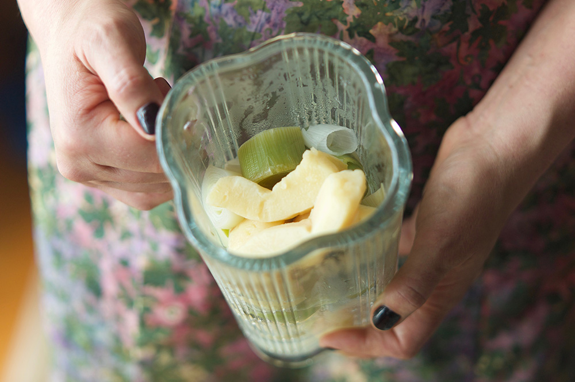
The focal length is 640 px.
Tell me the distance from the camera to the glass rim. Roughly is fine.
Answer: 35 cm
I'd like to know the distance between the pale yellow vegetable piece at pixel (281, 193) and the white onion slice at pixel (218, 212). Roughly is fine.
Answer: 5 cm
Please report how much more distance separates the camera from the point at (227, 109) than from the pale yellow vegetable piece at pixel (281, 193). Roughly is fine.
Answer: 6 cm
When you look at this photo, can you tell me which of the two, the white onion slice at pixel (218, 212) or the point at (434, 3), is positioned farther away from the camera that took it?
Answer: the point at (434, 3)
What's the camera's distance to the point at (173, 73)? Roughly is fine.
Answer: 53 cm
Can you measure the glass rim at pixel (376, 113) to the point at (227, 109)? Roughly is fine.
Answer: 10 cm
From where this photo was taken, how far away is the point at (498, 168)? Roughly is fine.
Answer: 46 cm
